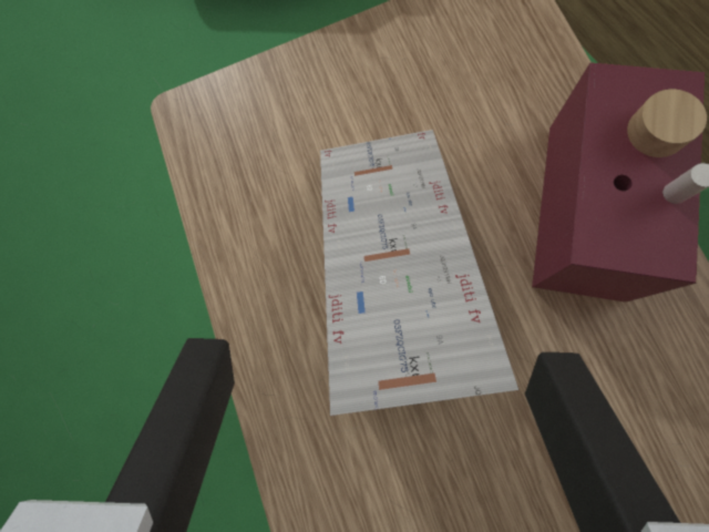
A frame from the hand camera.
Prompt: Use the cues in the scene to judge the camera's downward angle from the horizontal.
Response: 76 degrees

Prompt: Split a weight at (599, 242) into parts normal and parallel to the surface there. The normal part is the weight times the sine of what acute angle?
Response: 90 degrees

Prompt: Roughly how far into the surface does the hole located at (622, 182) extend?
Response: 1.2 centimetres

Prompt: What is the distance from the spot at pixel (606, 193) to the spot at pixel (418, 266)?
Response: 10.4 centimetres

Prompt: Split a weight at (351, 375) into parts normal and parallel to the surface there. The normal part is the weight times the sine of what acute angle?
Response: 63 degrees

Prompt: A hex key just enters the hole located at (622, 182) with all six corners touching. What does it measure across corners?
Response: 0.9 centimetres

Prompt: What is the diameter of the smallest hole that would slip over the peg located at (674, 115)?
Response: 2.9 centimetres

